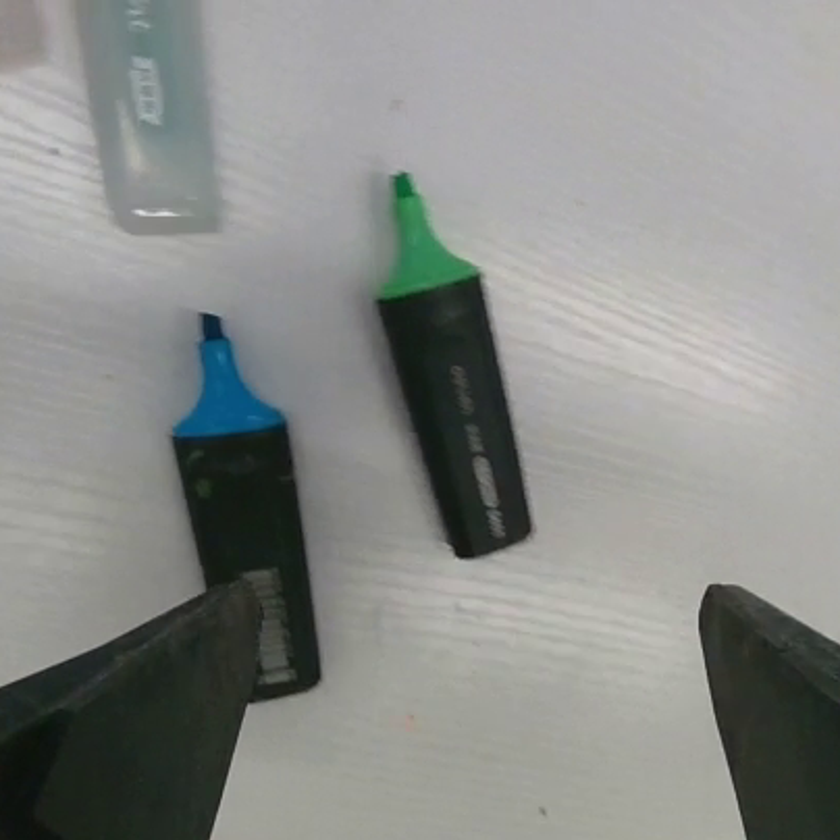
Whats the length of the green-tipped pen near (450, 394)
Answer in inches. approx. 3.8in
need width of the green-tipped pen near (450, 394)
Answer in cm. approx. 2.5cm
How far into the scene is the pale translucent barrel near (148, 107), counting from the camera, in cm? approx. 17.0cm
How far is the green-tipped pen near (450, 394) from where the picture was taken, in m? approx. 0.200m
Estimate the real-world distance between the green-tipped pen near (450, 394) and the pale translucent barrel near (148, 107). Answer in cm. approx. 8.9cm
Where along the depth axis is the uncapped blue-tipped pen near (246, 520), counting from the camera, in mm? approx. 194mm
